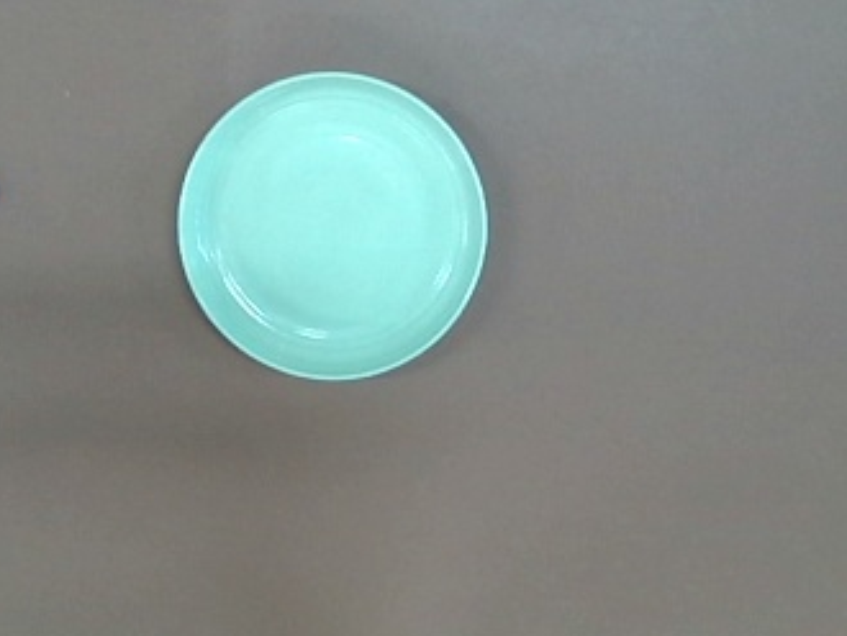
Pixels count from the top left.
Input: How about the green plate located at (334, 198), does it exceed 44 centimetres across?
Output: no
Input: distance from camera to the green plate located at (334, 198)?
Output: 65.4 centimetres
